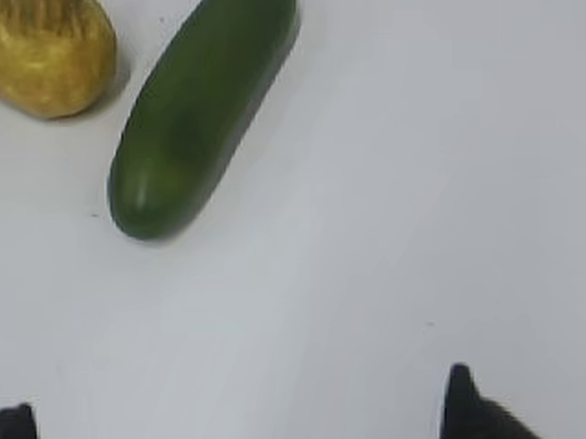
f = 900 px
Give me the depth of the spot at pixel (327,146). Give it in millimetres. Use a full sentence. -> In this image, the depth of the spot at pixel (327,146) is roughly 447 millimetres.
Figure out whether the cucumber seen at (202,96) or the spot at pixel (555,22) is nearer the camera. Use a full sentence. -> The spot at pixel (555,22) and the cucumber seen at (202,96) differ in depth, and the closer of them is the cucumber seen at (202,96).
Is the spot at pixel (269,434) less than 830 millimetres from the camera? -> Yes.
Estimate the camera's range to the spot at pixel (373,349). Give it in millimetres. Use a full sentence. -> The distance from the camera to the spot at pixel (373,349) is 379 millimetres.
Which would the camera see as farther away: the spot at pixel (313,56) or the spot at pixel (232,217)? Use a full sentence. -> From the camera's viewpoint, the farther of the spot at pixel (313,56) and the spot at pixel (232,217) is the spot at pixel (313,56).
